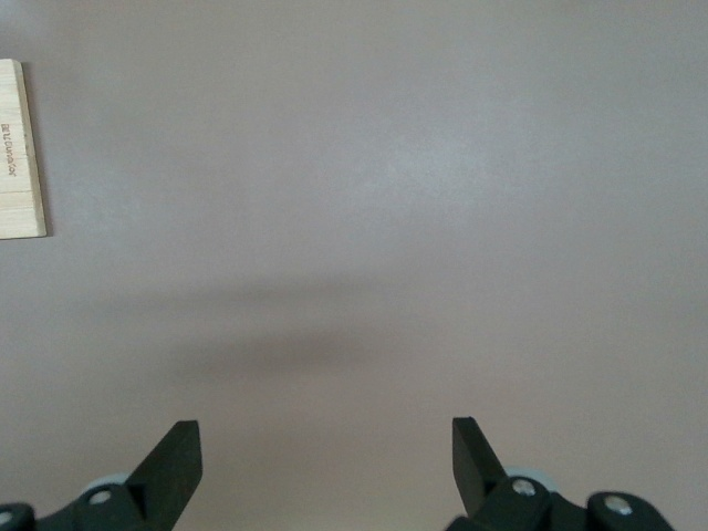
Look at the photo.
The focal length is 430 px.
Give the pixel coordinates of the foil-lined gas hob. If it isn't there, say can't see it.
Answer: can't see it
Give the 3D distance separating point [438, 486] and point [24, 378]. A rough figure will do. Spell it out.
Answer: Six hundred forty-two millimetres.
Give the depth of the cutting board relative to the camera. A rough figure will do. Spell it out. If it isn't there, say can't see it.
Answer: Five hundred eighty-four millimetres.
